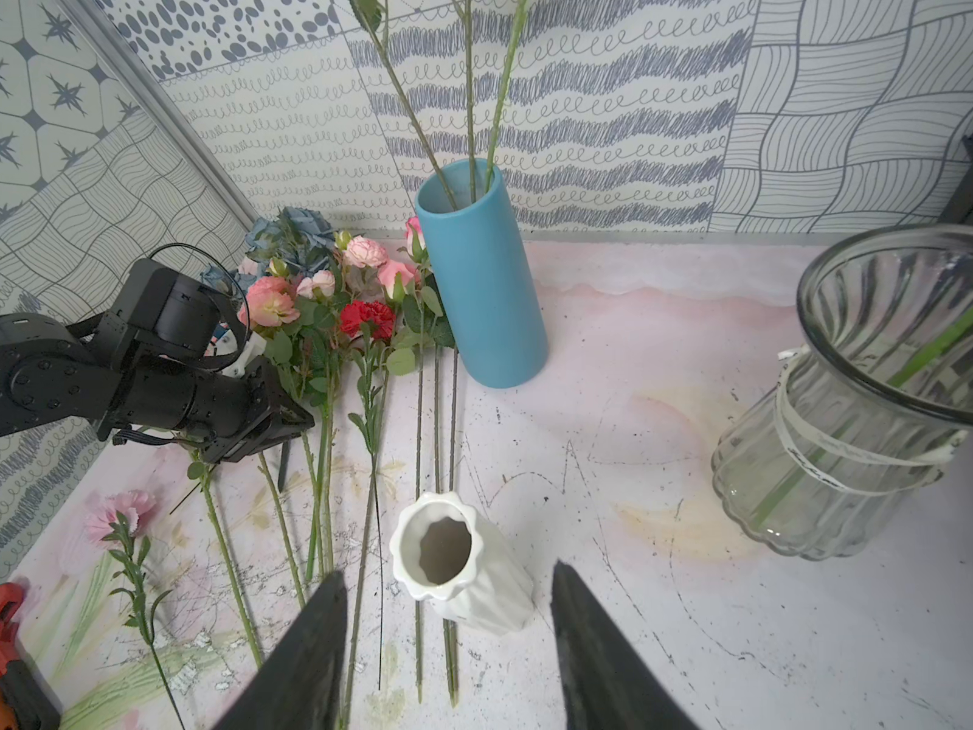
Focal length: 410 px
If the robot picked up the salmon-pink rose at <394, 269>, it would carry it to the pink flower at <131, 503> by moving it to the left in the frame.
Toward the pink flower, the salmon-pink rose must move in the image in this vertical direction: down.
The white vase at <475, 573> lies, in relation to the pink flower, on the right side of it in the image.
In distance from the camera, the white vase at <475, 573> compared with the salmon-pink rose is closer.
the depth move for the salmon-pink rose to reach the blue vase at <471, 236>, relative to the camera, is closer
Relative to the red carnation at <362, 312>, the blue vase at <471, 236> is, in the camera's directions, 0.123 m right, 0.034 m up and 0.195 m back.
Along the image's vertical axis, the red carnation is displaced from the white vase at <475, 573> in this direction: up.
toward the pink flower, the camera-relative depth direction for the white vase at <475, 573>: farther
